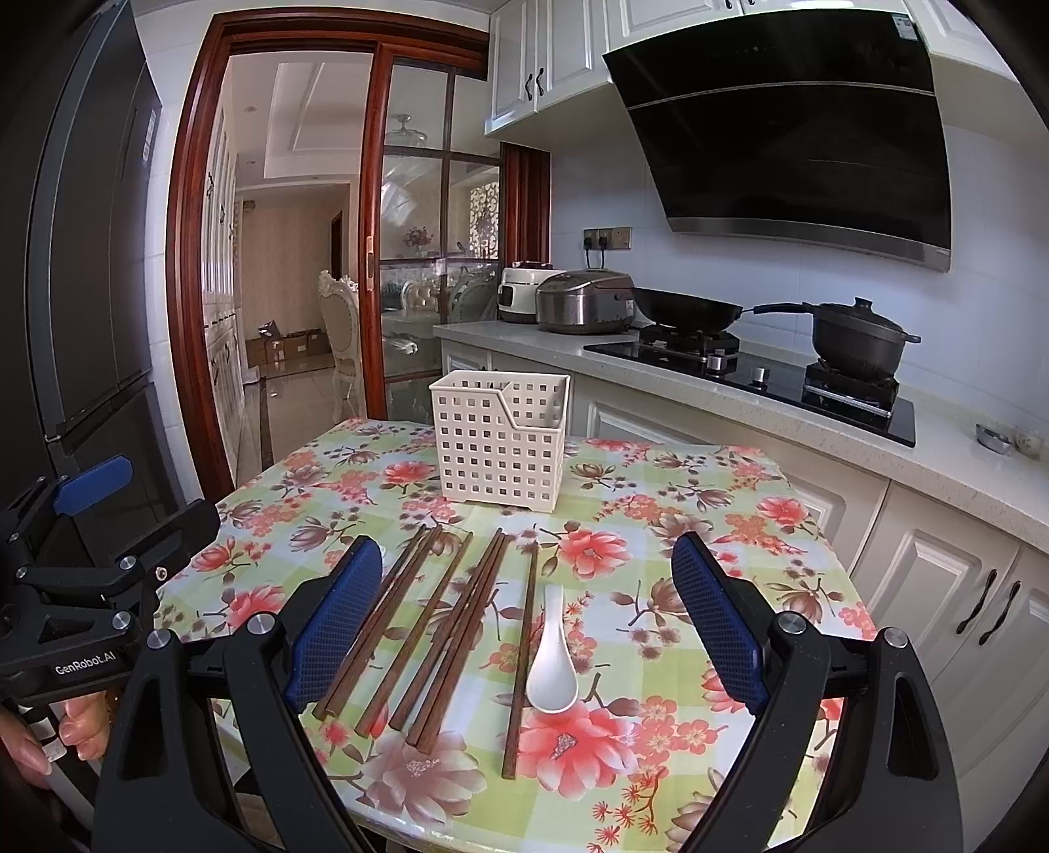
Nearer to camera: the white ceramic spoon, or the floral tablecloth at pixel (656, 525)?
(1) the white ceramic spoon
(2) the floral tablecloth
(1) the white ceramic spoon
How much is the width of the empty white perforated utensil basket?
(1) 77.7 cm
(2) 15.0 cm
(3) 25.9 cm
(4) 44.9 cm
(2) 15.0 cm
